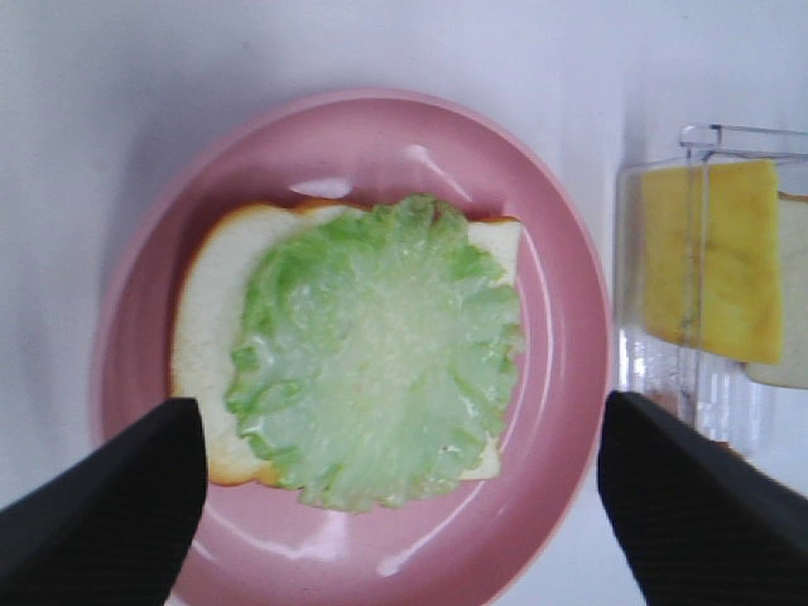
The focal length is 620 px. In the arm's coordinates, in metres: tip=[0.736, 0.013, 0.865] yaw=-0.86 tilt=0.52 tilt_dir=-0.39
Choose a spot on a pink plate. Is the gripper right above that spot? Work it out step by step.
Pink plate: pixel (371, 145)
Going straight down, the gripper lands at: (265, 335)
Error right in the picture ~ 0.046 m
Error up in the picture ~ 0.064 m
Picture right, in the arm's axes = (cos(yaw), sin(yaw)) = (cos(-0.86), sin(-0.86)) = (0.652, -0.758)
Picture up, in the arm's axes = (-sin(yaw), cos(yaw)) = (0.758, 0.652)
Move = error right * picture right + error up * picture up = 0.046 * (0.652, -0.758) + 0.064 * (0.758, 0.652) = (0.079, 0.007) m
Target = tip + move = (0.736, 0.013) + (0.079, 0.007) = (0.815, 0.020) m
Length of the move = sqrt(0.079**2 + 0.007**2) = 0.079 m
Lined up (within 0.02 m)? 0.079 >= 0.02, so no
